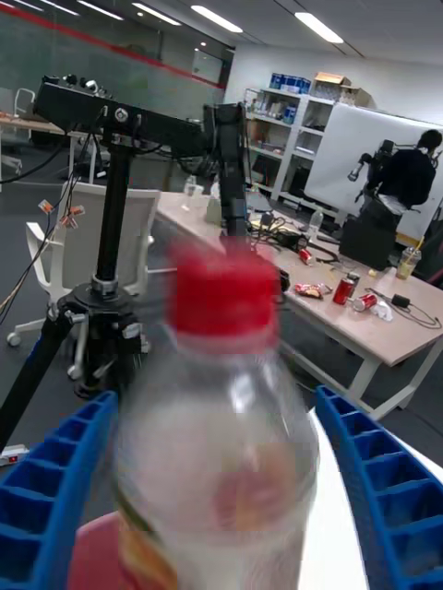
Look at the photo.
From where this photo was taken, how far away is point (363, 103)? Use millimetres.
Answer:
6175 mm.
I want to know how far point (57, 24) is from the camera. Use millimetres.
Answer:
5587 mm.
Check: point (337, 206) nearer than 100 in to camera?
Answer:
No.
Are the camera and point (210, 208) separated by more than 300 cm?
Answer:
No.
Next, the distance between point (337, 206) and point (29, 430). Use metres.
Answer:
5.85 m.
